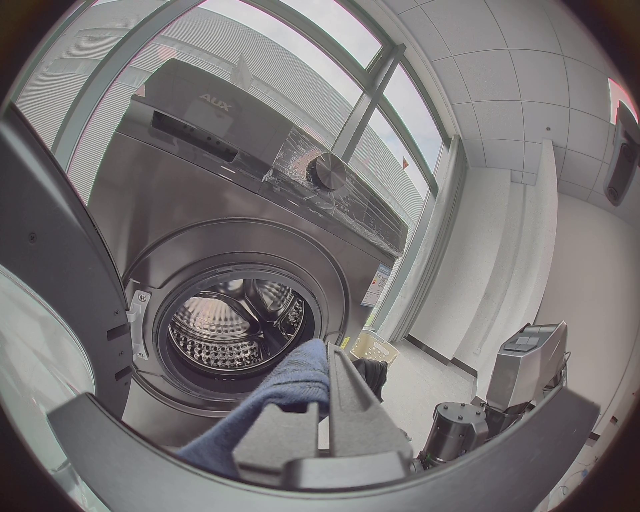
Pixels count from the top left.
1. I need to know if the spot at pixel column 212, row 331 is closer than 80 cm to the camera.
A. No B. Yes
B.
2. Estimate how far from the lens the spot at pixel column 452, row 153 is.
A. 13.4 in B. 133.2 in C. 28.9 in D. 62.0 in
D.
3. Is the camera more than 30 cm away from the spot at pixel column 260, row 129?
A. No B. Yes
A.
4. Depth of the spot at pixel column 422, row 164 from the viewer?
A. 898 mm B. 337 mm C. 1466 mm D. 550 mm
C.
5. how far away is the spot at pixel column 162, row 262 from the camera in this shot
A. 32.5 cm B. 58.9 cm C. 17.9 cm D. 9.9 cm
C.
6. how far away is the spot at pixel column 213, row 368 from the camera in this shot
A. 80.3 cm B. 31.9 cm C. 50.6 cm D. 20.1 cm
B.
